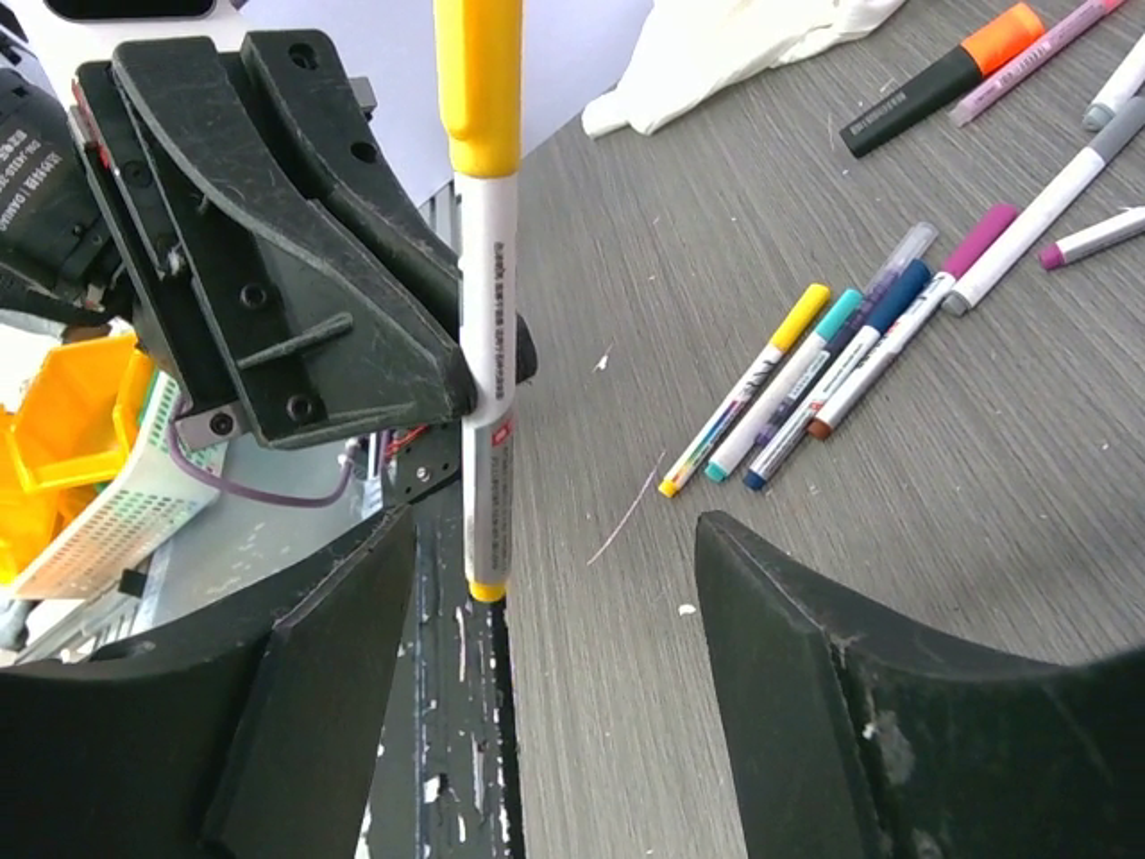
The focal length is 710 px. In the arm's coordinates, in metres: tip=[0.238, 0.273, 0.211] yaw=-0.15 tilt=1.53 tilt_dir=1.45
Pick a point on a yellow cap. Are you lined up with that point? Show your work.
Yellow cap: at (478, 31)
Where the gripper would land if lowered straight down: (552, 521)
Offset right in the picture ≈ 0.043 m (measured parallel to the ground, though from here the point appears left of the landing spot)
Offset up in the picture ≈ 0.023 m
Picture right, in the arm's axes = (cos(yaw), sin(yaw)) = (cos(-0.15), sin(-0.15)) = (0.989, -0.149)
Picture up, in the arm's axes = (-sin(yaw), cos(yaw)) = (0.149, 0.989)
Move = offset right × picture right + offset up × picture up = 0.043 × (0.989, -0.149) + 0.023 × (0.149, 0.989) = (0.046, 0.016) m
Target = tip + move = (0.238, 0.273) + (0.046, 0.016) = (0.284, 0.289) m
Length of the move = √(0.046² + 0.016²) = 0.049 m
Lined up (within 0.02 m)? 0.049 ≥ 0.02, so no
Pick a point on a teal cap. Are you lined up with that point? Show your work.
Teal cap: at (848, 303)
Where the gripper would land if lowered straight down: (552, 521)
Offset right in the picture ≈ 0.055 m
Offset up in the picture ≈ 0.197 m
Picture right, in the arm's axes = (cos(yaw), sin(yaw)) = (cos(-0.15), sin(-0.15)) = (0.989, -0.149)
Picture up, in the arm's axes = (-sin(yaw), cos(yaw)) = (0.149, 0.989)
Move = offset right × picture right + offset up × picture up = 0.055 × (0.989, -0.149) + 0.197 × (0.149, 0.989) = (0.084, 0.187) m
Target = tip + move = (0.238, 0.273) + (0.084, 0.187) = (0.322, 0.460) m
Length of the move = √(0.084² + 0.187²) = 0.205 m
Lined up (within 0.02 m)? 0.205 ≥ 0.02, so no
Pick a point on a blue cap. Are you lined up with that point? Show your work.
Blue cap: at (916, 276)
Where the gripper would land if lowered straight down: (552, 521)
Offset right in the picture ≈ 0.089 m
Offset up in the picture ≈ 0.193 m
Picture right, in the arm's axes = (cos(yaw), sin(yaw)) = (cos(-0.15), sin(-0.15)) = (0.989, -0.149)
Picture up, in the arm's axes = (-sin(yaw), cos(yaw)) = (0.149, 0.989)
Move = offset right × picture right + offset up × picture up = 0.089 × (0.989, -0.149) + 0.193 × (0.149, 0.989) = (0.117, 0.178) m
Target = tip + move = (0.238, 0.273) + (0.117, 0.178) = (0.355, 0.451) m
Length of the move = √(0.117² + 0.178²) = 0.213 m
Lined up (within 0.02 m)? 0.213 ≥ 0.02, so no
